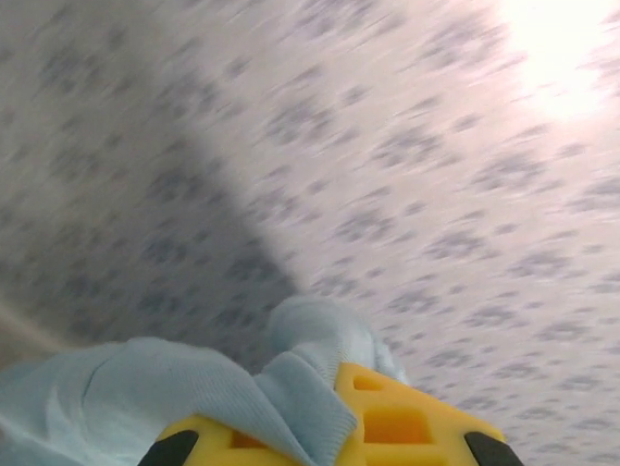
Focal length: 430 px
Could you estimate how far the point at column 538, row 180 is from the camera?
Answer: about 34.1 centimeters
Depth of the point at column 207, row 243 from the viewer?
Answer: about 42.3 centimeters
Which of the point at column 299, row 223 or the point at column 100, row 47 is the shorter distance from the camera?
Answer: the point at column 100, row 47
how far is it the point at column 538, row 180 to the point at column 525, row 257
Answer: about 8.8 centimeters
